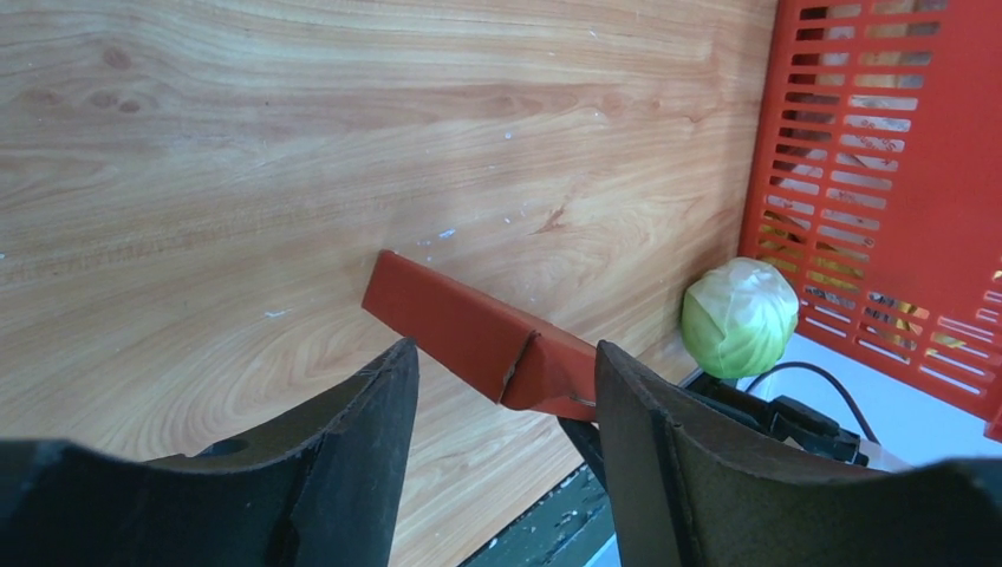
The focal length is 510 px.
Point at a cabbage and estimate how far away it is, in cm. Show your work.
Pixel: (739, 304)
Endpoints: (693, 356), (786, 282)
Size in the image = √((786 − 693)² + (356 − 282)²) = 119 px
True size ≈ 9.2 cm
Depth = focal length × true size ÷ size in the image = 510 × 9.2 ÷ 119 = 39.4 cm
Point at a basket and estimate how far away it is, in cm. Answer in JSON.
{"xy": [874, 207], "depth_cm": 40.0}
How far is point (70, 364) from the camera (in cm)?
13.8
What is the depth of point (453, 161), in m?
0.215
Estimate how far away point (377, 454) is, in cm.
10.1
